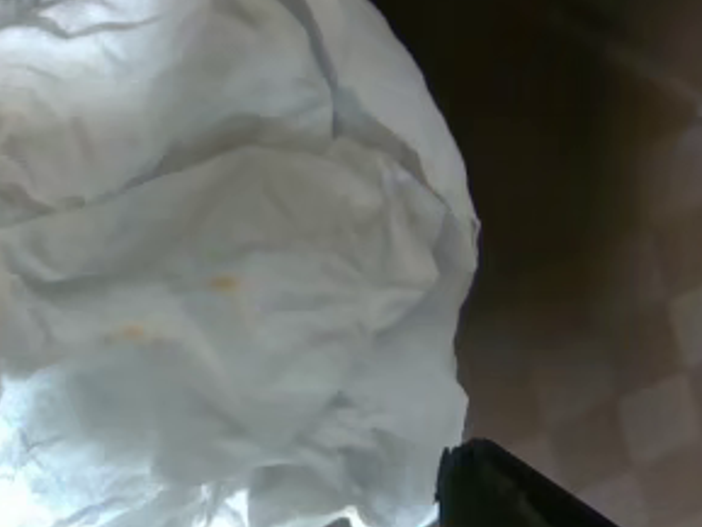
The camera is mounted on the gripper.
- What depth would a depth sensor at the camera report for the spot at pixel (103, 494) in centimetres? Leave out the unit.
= 9.8
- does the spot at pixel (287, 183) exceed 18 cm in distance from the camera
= no
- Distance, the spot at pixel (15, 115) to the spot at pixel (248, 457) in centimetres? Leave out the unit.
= 5.3
